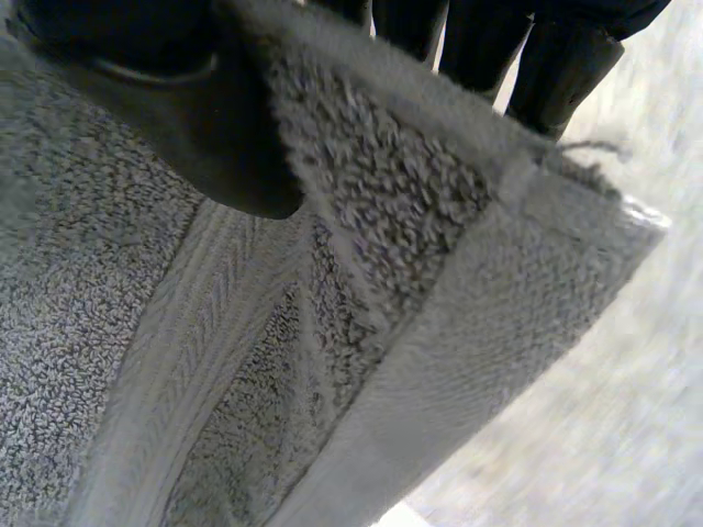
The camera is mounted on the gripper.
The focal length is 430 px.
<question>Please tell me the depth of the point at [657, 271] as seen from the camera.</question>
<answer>52.6 cm.</answer>
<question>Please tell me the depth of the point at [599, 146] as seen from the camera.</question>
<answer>55.2 cm.</answer>
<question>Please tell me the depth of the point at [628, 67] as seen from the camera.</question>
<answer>54.6 cm.</answer>
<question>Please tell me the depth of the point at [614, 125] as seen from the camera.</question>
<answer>54.8 cm.</answer>
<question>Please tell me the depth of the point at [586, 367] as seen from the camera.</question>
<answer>54.3 cm.</answer>
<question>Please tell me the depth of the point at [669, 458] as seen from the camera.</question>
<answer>51.1 cm.</answer>
